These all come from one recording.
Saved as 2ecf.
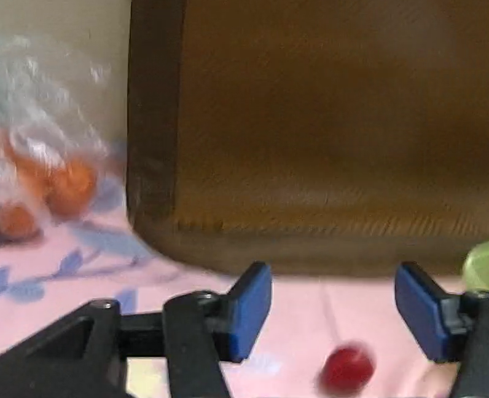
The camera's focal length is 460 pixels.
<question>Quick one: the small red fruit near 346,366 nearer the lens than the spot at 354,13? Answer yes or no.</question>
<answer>Yes.</answer>
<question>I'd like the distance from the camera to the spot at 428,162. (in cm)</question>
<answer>~33.8 centimeters.</answer>
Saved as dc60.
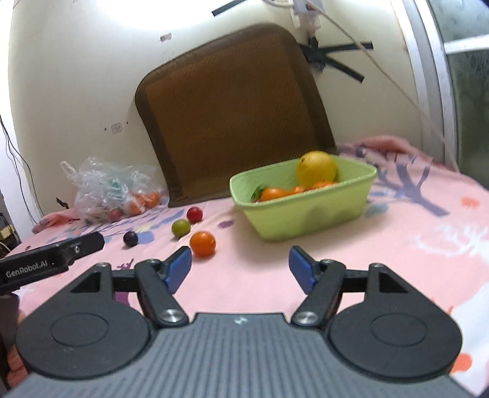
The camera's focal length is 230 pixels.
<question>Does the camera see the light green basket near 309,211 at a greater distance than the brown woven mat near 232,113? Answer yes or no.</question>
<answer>No.</answer>
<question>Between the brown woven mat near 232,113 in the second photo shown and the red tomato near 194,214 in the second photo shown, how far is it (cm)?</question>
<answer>~22.7 centimeters.</answer>
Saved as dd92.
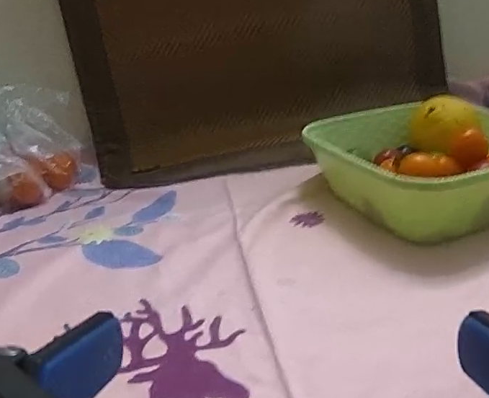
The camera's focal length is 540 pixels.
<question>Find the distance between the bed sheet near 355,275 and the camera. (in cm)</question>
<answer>~32.4 centimeters.</answer>
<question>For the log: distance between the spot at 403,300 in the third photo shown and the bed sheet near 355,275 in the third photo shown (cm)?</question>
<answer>~3.9 centimeters.</answer>
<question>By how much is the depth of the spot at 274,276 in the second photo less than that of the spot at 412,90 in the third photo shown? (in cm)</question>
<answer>37.1 centimeters.</answer>
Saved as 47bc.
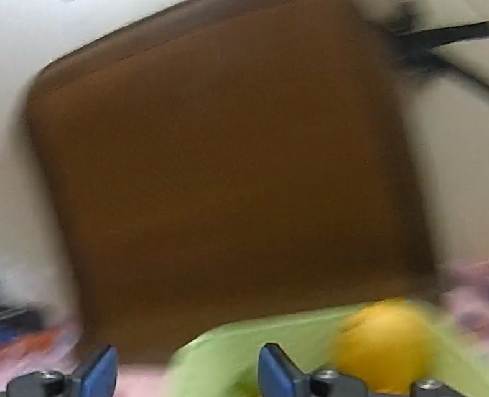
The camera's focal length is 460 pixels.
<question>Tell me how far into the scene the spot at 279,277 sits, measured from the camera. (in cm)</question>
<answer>~43.3 centimeters.</answer>
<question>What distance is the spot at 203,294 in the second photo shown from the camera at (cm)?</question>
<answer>~19.1 centimeters.</answer>
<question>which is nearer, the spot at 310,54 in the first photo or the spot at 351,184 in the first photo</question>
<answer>The spot at 310,54 in the first photo.</answer>
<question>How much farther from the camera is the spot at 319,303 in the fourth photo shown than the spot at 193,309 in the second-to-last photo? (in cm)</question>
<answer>11.5 centimeters.</answer>
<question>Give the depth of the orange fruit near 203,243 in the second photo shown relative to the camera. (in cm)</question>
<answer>~24.6 centimeters.</answer>
